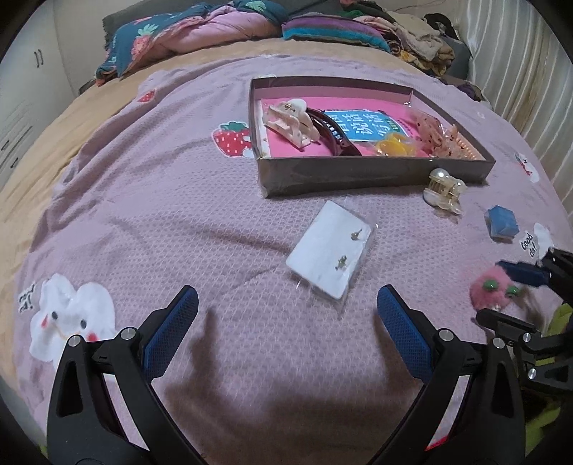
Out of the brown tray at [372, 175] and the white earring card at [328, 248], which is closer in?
The white earring card is closest.
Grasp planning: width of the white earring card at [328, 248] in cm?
About 4.0 centimeters across.
